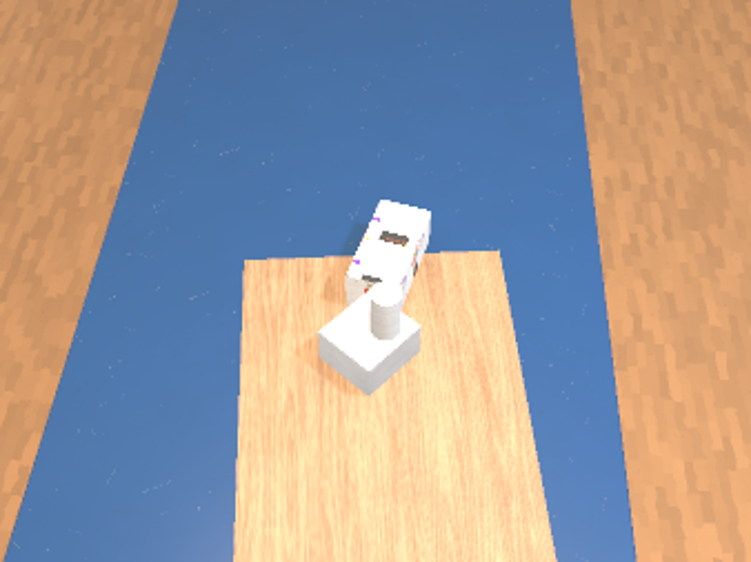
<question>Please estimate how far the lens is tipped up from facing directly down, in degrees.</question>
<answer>40</answer>
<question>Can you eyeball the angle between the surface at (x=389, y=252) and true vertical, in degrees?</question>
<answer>90</answer>
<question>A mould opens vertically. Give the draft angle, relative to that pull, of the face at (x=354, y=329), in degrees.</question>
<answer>90</answer>
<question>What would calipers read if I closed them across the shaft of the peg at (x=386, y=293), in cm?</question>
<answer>3.0</answer>
